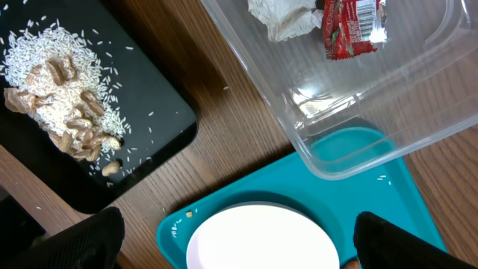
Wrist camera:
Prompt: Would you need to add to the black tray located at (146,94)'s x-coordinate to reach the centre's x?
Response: Yes

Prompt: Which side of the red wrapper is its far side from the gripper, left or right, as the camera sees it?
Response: Right

